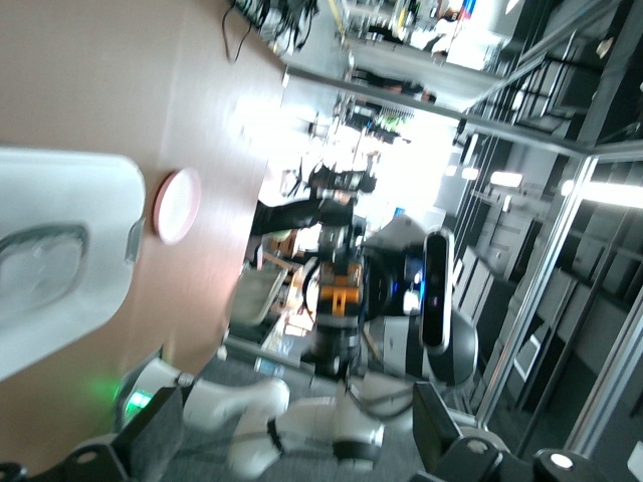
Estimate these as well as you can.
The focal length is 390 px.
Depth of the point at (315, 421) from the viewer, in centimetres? Roughly 72.7 centimetres.
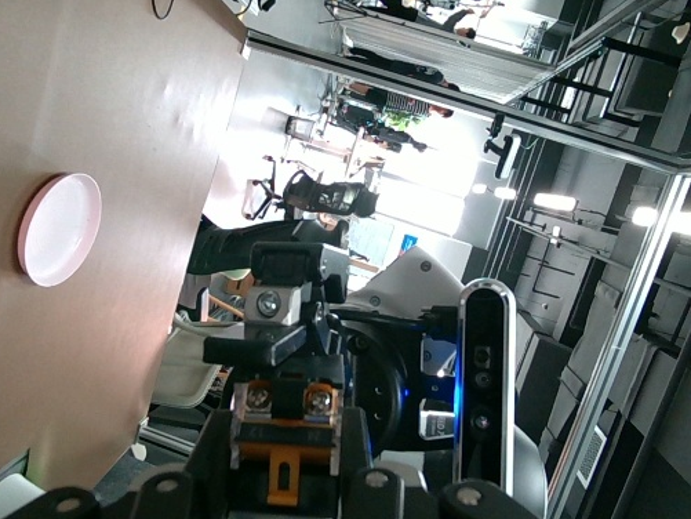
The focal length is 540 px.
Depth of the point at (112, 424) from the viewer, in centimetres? Roughly 135.3 centimetres.
